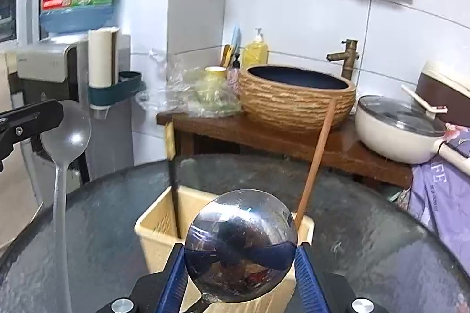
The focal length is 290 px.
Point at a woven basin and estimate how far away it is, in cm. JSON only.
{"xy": [296, 98], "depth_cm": 76.1}
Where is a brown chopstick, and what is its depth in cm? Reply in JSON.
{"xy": [315, 162], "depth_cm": 25.1}
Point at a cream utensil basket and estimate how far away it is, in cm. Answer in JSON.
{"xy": [227, 310], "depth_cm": 25.6}
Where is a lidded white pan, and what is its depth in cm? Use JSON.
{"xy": [399, 134], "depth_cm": 67.1}
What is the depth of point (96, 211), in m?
0.479
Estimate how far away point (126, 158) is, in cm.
109.6
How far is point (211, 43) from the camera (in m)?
1.116
